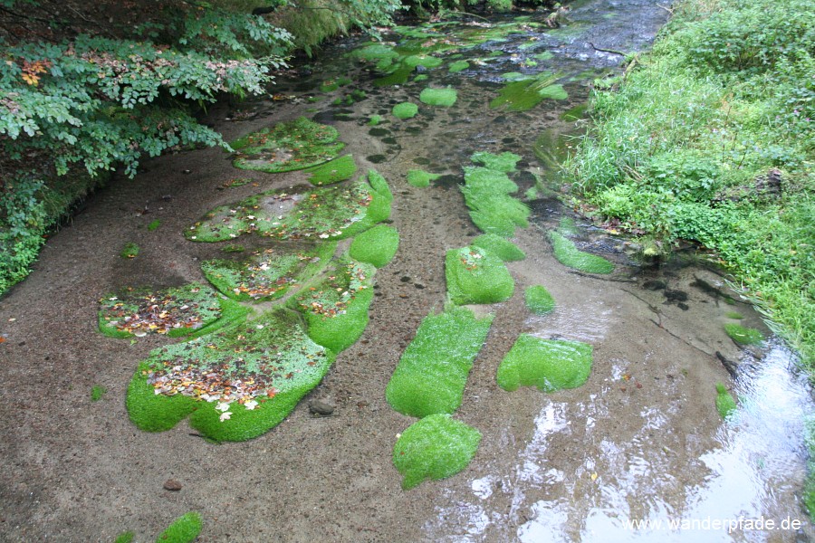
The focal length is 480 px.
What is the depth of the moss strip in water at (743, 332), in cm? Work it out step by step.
Opposite edges: (723, 326), (763, 339)
Actual size ≈ 39.3 cm
Size in the image = sqrt((763 - 723)^2 + (339 - 326)^2) = 42 px
Distance = focal length * actual size / size in the image = 480 * 39.3 / 42 = 449.1 cm
